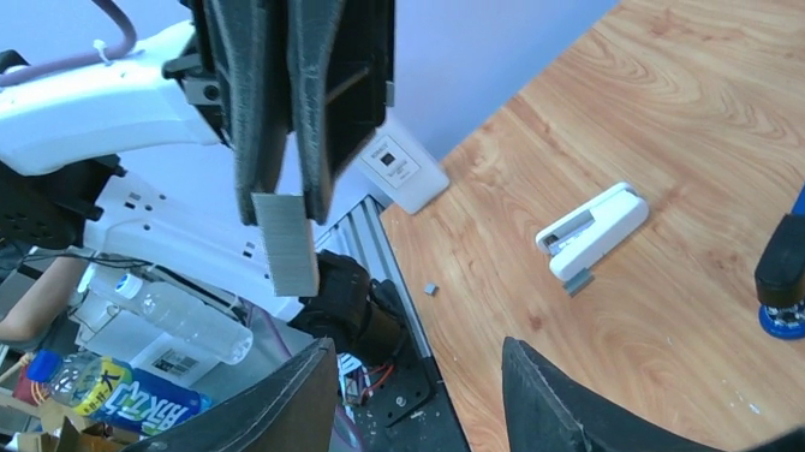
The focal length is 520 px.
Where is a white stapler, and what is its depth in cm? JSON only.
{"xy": [595, 227], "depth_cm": 48.4}
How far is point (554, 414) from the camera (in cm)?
8.7
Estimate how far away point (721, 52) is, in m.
0.529
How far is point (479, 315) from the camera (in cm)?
56.0
